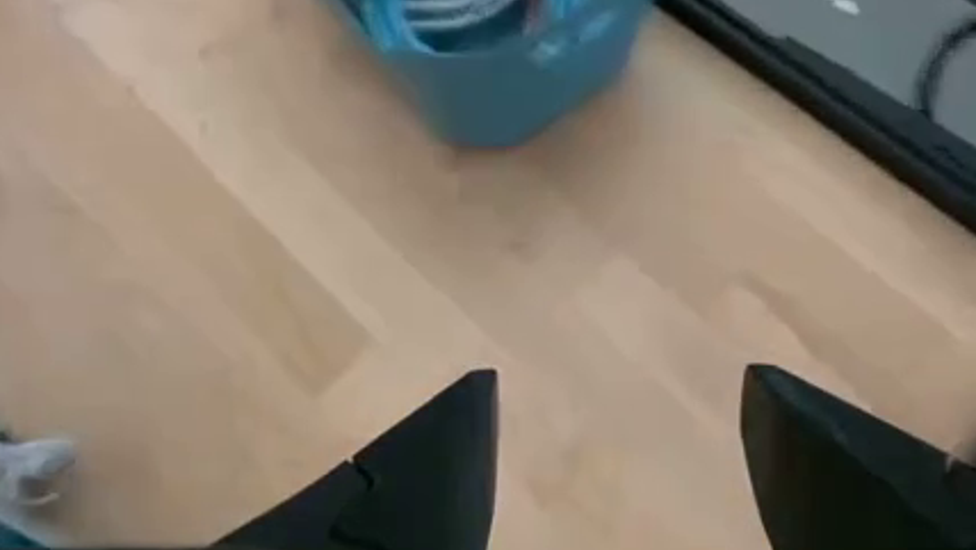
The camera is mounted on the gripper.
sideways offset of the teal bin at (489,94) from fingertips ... 1.7 in left
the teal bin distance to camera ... 16.3 in
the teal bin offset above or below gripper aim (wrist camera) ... 0.1 in up
